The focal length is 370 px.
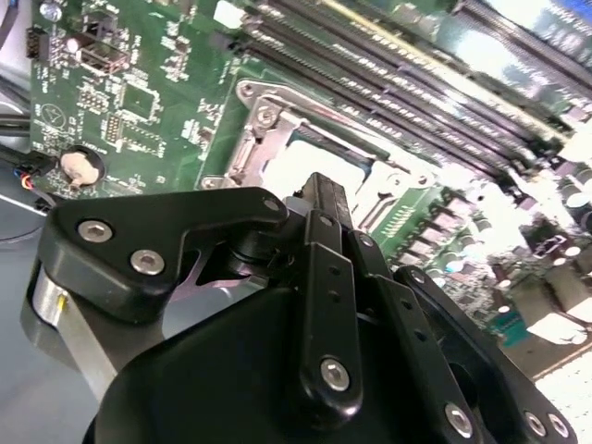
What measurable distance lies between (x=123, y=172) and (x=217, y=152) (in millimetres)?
58

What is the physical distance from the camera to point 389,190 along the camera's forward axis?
7.21 inches

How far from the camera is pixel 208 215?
9.7cm

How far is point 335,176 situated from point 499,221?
92mm

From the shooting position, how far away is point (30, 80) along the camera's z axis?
17.6 cm

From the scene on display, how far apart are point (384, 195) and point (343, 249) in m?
0.070

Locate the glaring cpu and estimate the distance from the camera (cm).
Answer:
[302,158], 17.5 cm

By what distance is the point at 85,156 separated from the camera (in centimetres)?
19.0

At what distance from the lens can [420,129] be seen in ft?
0.543

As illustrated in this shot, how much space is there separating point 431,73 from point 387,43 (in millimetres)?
23

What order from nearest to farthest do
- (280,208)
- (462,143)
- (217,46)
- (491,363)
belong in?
(491,363)
(280,208)
(217,46)
(462,143)

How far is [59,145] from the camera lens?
0.195 meters

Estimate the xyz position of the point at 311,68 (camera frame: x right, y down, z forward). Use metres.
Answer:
(0.007, -0.064, 0.155)

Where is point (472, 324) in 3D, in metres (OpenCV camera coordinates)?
(0.054, 0.032, 0.110)

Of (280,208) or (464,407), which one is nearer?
(464,407)

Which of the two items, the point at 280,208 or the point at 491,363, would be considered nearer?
the point at 491,363

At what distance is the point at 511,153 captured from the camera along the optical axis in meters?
0.166

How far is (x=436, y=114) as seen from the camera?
161 millimetres
